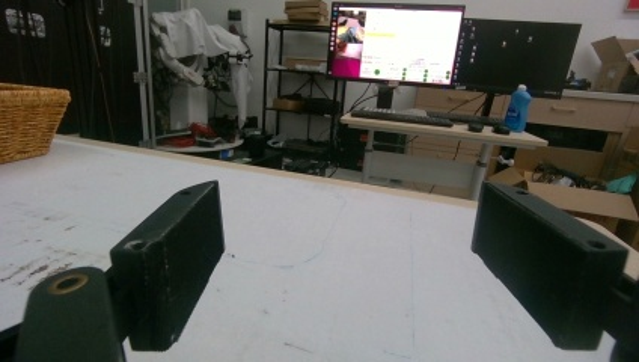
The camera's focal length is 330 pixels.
distance from camera to the basket at pixel column 29, row 113: 0.4 m
closer one (the spot at pixel column 213, row 27, the spot at pixel column 335, row 227): the spot at pixel column 335, row 227
depth to the spot at pixel column 467, row 251: 0.3 m
dist the spot at pixel column 326, row 141 to the basket at pixel column 29, row 113: 2.8 m
the spot at pixel column 445, row 98 z distance from camera: 2.2 m
the spot at pixel column 326, row 141 depth value: 3.1 m
